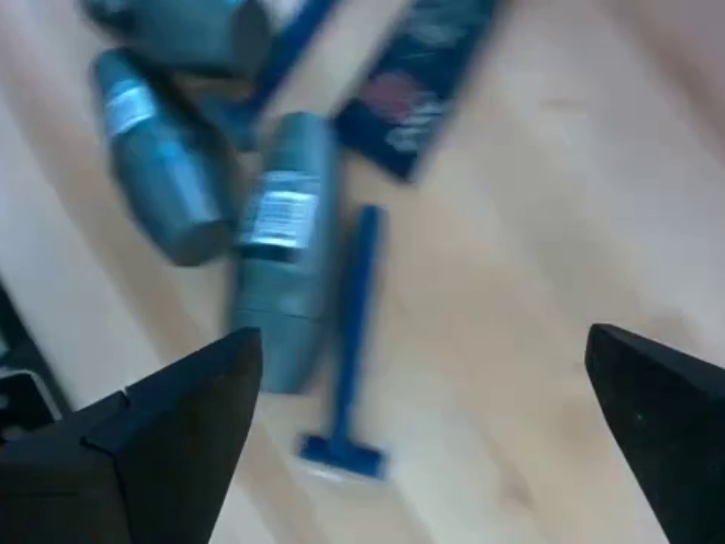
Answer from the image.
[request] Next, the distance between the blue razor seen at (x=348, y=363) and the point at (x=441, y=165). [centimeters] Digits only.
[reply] 9.0
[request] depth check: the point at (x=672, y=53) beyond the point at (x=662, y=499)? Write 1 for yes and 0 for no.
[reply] 1
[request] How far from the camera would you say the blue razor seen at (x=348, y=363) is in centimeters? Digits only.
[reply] 20.5
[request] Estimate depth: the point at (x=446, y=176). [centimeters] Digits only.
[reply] 19.8
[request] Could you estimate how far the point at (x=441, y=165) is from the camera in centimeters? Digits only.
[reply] 19.9
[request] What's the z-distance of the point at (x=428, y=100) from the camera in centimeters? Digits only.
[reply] 18.7
